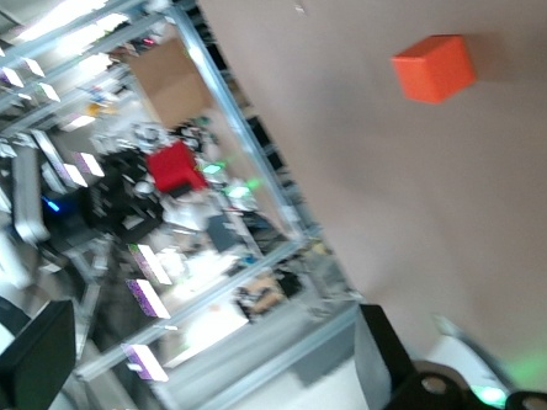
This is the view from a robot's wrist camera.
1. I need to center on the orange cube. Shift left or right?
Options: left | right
right
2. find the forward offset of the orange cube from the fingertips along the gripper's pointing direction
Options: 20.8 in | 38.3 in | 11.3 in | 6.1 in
11.3 in
